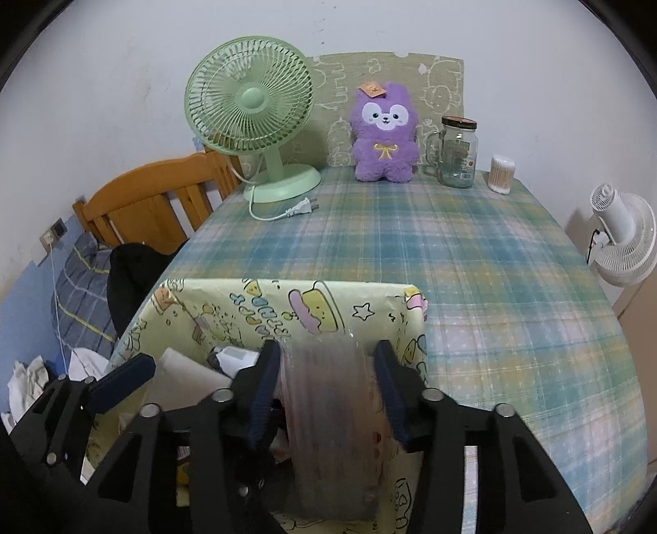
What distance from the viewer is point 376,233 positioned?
350mm

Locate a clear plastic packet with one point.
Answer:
(333, 414)

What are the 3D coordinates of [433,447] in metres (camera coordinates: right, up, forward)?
(0.028, -0.044, 0.053)

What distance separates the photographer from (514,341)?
19.9 centimetres

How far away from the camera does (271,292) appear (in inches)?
6.31

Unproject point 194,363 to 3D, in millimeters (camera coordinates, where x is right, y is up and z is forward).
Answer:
(-86, -52, 143)

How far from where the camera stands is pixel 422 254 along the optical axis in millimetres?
306

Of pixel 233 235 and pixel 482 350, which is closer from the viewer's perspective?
pixel 482 350

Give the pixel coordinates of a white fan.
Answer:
(624, 242)

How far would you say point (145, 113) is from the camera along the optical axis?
463 mm

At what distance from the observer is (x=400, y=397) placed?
7.6cm

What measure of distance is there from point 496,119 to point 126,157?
1072 mm

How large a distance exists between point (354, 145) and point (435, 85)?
0.243m

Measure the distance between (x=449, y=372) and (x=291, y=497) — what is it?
16.5 cm

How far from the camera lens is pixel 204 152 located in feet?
1.772

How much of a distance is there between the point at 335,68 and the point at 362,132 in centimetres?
17.2

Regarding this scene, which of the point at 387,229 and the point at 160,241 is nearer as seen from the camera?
the point at 387,229

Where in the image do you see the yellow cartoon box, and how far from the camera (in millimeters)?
(230, 312), 179 millimeters

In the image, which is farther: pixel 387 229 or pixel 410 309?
pixel 387 229

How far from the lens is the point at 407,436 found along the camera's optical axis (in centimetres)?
6.3
